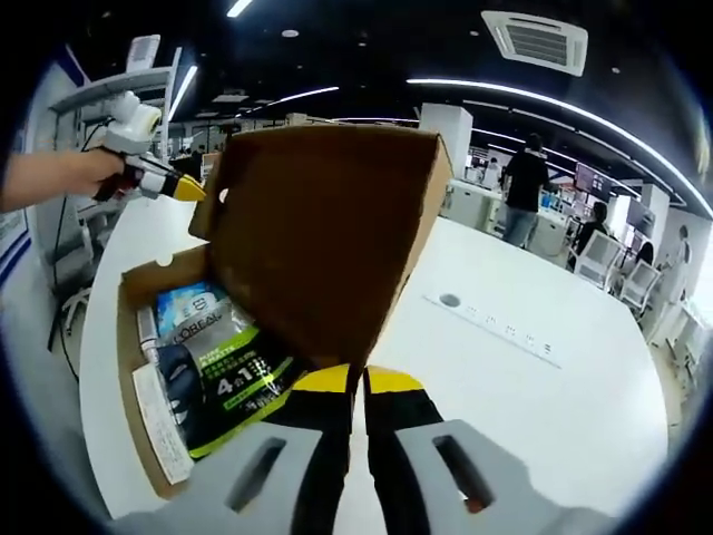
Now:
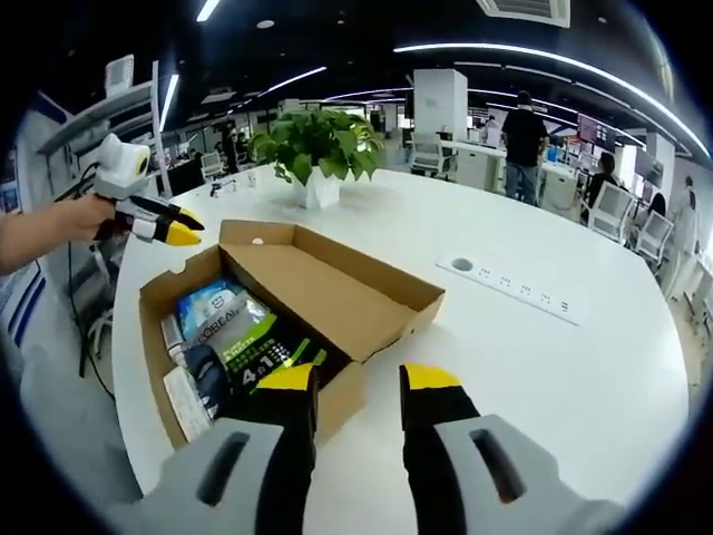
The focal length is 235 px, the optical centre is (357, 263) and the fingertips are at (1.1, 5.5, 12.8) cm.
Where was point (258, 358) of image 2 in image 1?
[236, 369]
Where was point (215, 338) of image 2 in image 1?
[193, 340]
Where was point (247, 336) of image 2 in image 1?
[227, 344]
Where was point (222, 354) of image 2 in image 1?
[198, 359]
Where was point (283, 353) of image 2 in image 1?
[263, 368]
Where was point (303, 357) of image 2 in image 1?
[285, 375]
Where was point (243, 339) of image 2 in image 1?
[222, 346]
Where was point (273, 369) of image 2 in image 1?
[251, 383]
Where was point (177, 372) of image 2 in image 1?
[148, 369]
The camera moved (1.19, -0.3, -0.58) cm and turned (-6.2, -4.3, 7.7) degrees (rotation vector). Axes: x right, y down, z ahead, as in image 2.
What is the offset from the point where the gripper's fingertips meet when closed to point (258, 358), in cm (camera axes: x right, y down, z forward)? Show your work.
In image 1: (236, 369)
Lens distortion: too large to triangulate
Depth by eye: about 18.6 cm
Right of the camera: about -8.9 cm
Down from the camera: about 8.6 cm
From the fingertips = (right, down, depth) - fingertips = (-8.9, 8.6, 18.6) - (1.1, 5.5, 12.8) = (-10.0, 3.1, 5.8) cm
Between the fingers? no
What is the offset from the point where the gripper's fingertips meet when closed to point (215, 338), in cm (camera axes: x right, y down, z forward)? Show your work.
In image 1: (193, 340)
Lens distortion: too large to triangulate
Depth by eye: about 21.6 cm
Right of the camera: about -15.6 cm
Down from the camera: about 8.2 cm
From the fingertips = (right, down, depth) - fingertips = (-15.6, 8.2, 21.6) - (1.1, 5.5, 12.8) = (-16.7, 2.7, 8.8) cm
Between the fingers? no
